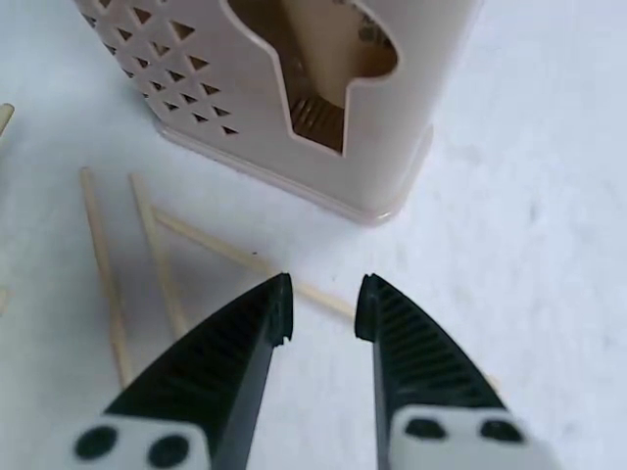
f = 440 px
The camera is separated from the loose stick at <220, 251> by 218 mm.
Between the spot at pixel <2, 324> and the spot at pixel <372, 84>, the one more in the foreground is the spot at pixel <372, 84>.
Along the camera's viewing axis, the spot at pixel <6, 427> is 198 mm out.
The distance between the lens and the spot at pixel <55, 224> is 228 mm.
